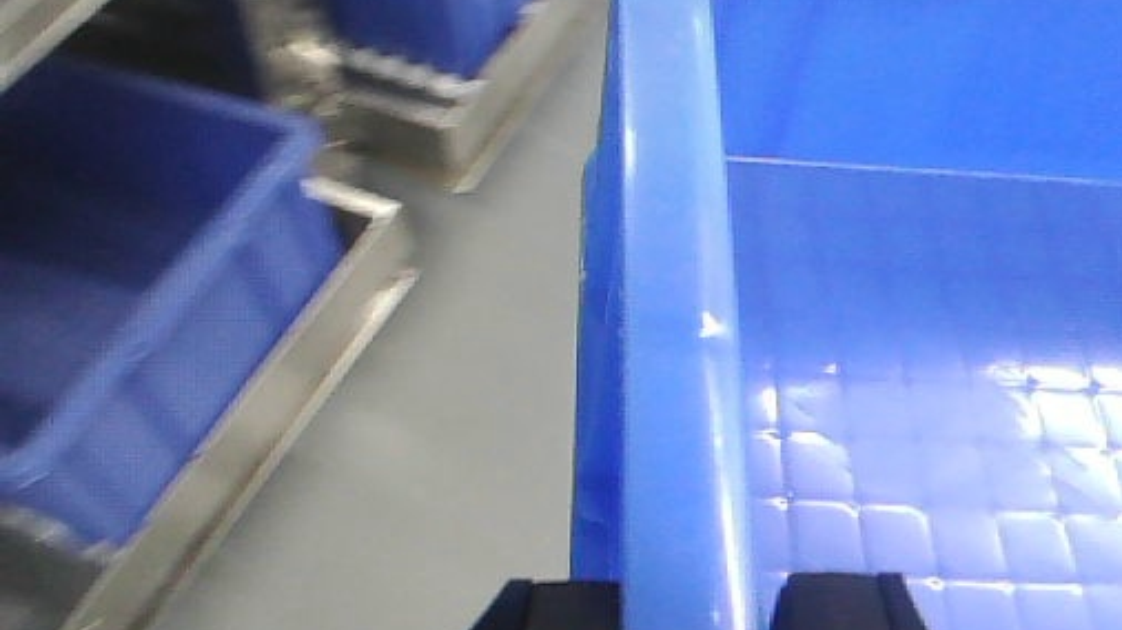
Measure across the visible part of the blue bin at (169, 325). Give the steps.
Real size ~ 35.3 cm
Edge pixels: (169, 85), (169, 482)
Size in the image = 482 - 85 = 397 px
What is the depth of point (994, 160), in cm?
38.2
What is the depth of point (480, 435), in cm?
109.7
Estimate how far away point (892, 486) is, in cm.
31.2
